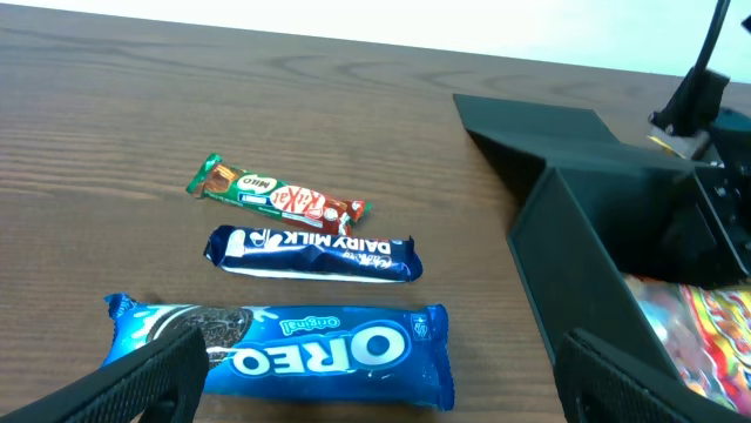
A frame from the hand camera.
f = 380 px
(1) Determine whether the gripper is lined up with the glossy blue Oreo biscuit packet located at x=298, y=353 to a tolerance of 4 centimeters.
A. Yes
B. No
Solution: B
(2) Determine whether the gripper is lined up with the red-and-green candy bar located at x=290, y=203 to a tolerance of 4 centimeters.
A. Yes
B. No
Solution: B
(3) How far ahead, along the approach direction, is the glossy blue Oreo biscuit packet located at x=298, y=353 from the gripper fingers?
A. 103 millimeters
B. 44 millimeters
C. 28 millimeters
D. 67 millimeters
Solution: D
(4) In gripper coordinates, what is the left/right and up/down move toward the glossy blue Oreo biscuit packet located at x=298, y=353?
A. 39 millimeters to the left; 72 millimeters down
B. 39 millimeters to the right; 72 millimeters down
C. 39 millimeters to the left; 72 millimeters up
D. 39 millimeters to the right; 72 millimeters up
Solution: A
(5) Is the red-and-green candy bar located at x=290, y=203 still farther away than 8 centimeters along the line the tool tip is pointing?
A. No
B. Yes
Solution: B
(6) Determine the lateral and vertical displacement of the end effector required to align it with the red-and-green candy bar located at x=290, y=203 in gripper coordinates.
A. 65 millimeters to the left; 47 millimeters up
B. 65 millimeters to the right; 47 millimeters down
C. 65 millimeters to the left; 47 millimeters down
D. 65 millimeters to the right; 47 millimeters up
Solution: C
